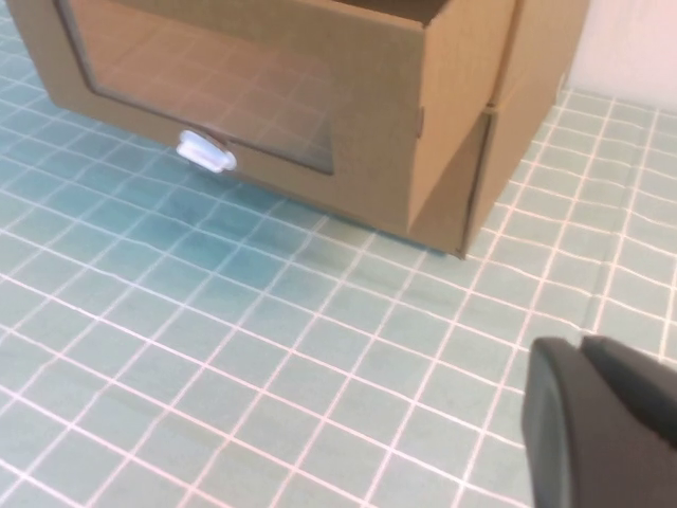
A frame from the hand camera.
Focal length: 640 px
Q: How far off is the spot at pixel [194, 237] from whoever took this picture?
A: ~54.6 centimetres
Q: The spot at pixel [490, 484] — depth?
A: ~38.6 centimetres
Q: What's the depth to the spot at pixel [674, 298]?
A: ~49.8 centimetres
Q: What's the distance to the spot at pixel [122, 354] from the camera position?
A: ~45.6 centimetres
